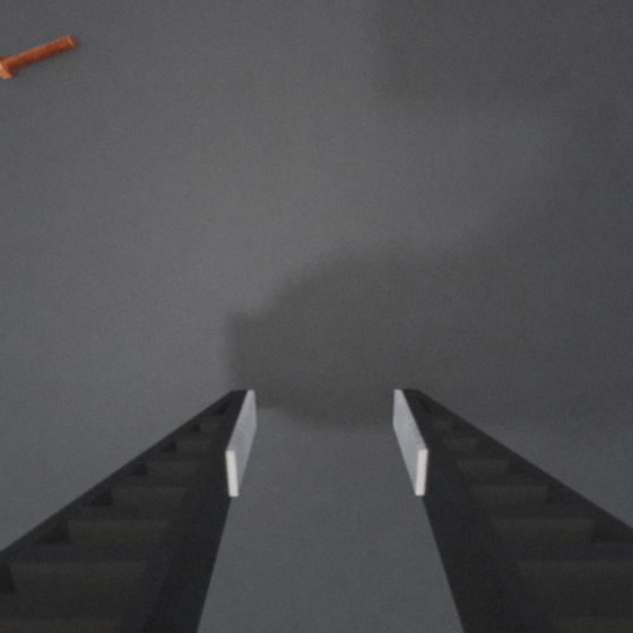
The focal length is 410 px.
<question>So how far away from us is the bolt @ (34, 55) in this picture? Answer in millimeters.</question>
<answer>About 111 millimeters from the camera.</answer>
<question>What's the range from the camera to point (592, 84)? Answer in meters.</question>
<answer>Somewhere near 0.116 meters.</answer>
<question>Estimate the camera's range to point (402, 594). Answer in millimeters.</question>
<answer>I'd estimate 159 millimeters.</answer>
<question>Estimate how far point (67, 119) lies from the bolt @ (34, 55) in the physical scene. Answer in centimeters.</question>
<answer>About 1.6 centimeters, straight-line.</answer>
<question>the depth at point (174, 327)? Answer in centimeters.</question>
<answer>13.2 centimeters from the camera.</answer>
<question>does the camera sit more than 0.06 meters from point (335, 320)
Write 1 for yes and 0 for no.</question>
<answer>1</answer>
